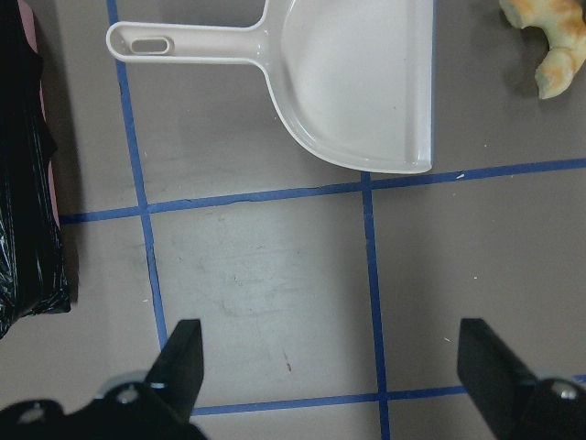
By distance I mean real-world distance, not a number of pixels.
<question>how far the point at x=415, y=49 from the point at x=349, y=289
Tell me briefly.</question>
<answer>I get 255 mm.</answer>
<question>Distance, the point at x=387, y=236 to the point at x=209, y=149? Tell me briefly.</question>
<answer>Approximately 209 mm.</answer>
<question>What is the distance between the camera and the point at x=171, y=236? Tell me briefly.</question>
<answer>It's about 462 mm away.</answer>
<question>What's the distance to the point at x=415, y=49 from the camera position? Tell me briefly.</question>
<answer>Estimated at 424 mm.</answer>
